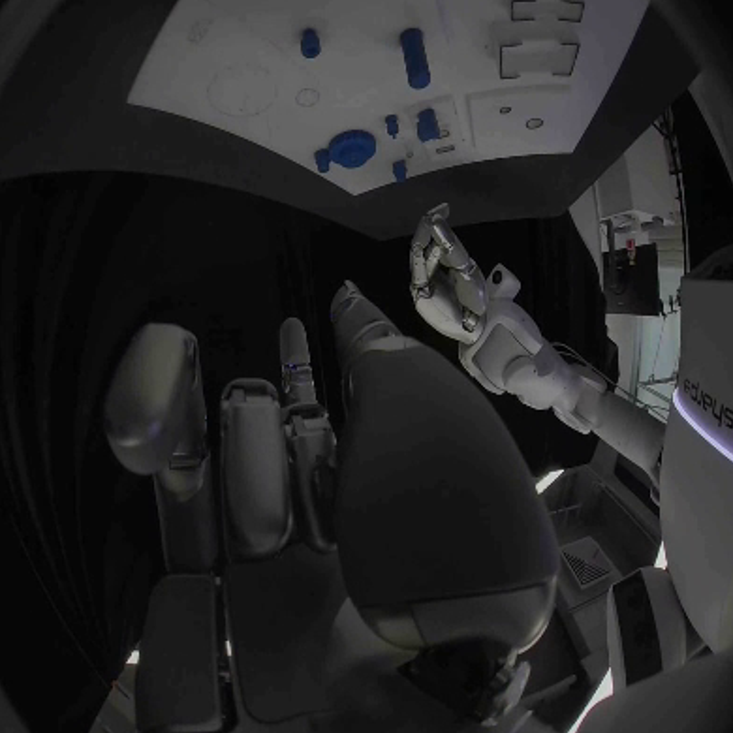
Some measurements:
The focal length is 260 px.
[request] The spot at x=463, y=215 is how far from the camera? Round it.
[reply] around 63 cm
[request] depth from camera for the spot at x=324, y=108
Round it.
[reply] around 21 cm
[request] From where this photo was taken, how far away is the spot at x=388, y=164? Round it.
[reply] around 35 cm
[request] Is the camera closer to the spot at x=414, y=113 than to the spot at x=388, y=190?
[reply] yes
